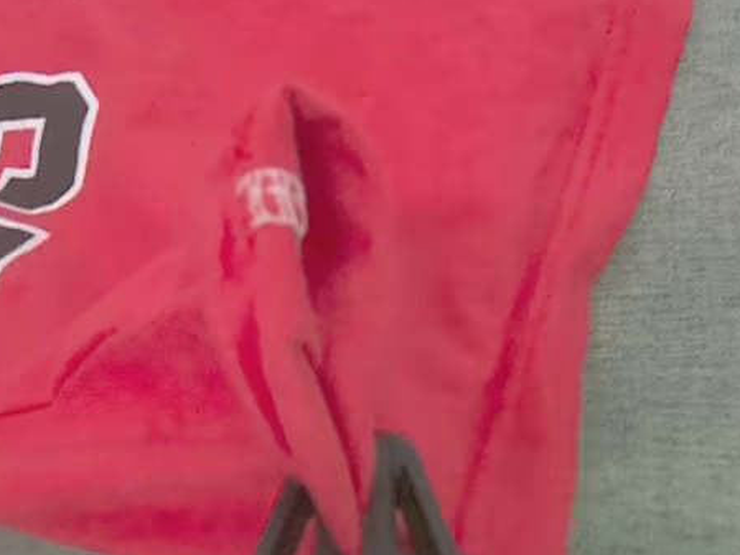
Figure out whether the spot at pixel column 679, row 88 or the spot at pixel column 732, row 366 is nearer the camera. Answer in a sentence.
In this photo, of the spot at pixel column 732, row 366 and the spot at pixel column 679, row 88, the one closer to the camera is the spot at pixel column 732, row 366.
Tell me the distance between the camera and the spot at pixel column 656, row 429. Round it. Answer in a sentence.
From the viewpoint of this photo, the spot at pixel column 656, row 429 is 16 centimeters away.
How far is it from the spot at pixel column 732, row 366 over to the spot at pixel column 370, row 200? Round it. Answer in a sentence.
The real-world distance between the spot at pixel column 732, row 366 and the spot at pixel column 370, row 200 is approximately 8 centimeters.
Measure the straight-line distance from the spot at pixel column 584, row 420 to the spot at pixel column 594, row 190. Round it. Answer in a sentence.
The estimated distance from the spot at pixel column 594, row 190 to the spot at pixel column 584, row 420 is 5 centimeters.
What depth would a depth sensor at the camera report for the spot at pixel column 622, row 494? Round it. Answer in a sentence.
The image puts the spot at pixel column 622, row 494 at a depth of 15 centimeters.
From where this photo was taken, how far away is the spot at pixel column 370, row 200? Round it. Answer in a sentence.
The camera is separated from the spot at pixel column 370, row 200 by 16 centimeters.
